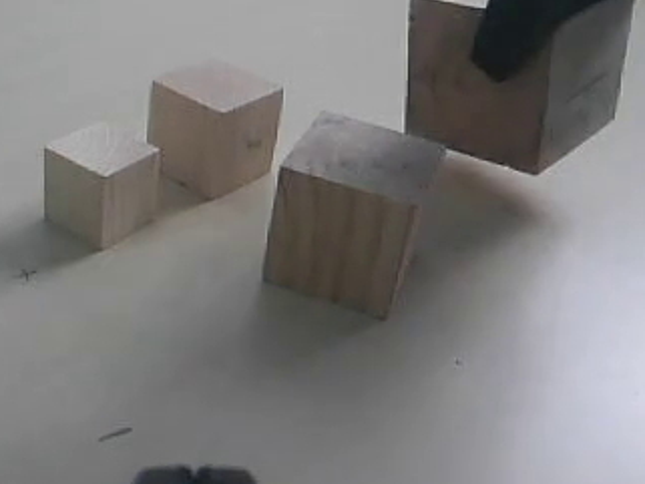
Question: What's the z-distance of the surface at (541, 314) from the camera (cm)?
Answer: 43.6 centimetres.

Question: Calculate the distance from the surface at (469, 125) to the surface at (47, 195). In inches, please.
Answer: 8.0 inches.

